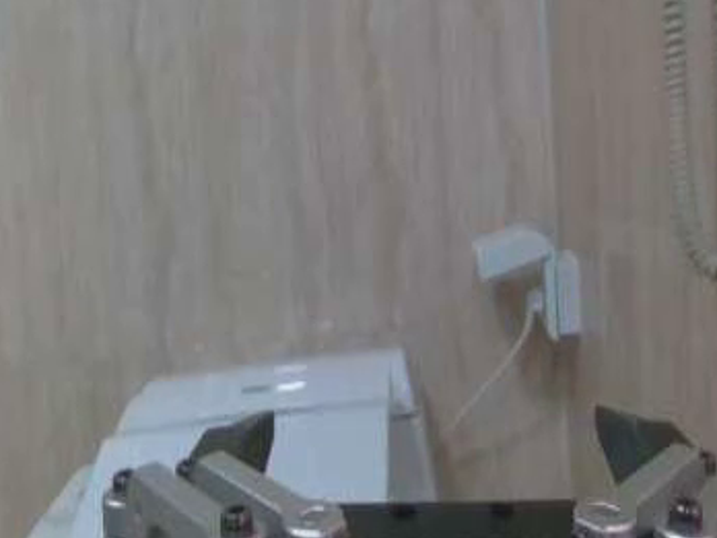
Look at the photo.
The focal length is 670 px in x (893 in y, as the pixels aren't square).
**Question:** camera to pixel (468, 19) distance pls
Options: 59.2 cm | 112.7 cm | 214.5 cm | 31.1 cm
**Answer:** 112.7 cm

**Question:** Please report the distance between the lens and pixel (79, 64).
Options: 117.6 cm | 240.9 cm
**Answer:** 117.6 cm

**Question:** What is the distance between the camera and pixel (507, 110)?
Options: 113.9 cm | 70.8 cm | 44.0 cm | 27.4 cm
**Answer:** 113.9 cm

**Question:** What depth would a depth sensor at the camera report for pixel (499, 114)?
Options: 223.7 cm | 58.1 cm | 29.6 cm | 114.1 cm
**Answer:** 114.1 cm

